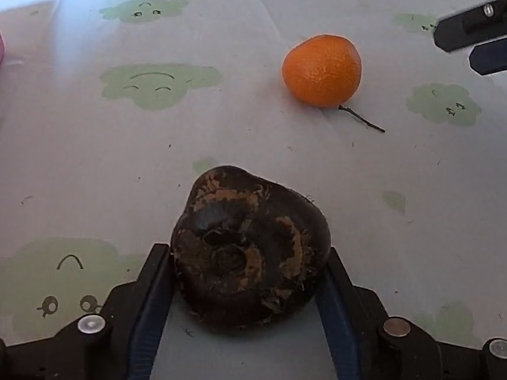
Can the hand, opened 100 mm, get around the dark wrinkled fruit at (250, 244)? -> yes
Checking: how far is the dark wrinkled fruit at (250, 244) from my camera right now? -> 99 mm
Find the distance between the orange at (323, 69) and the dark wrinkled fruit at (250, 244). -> 105 mm
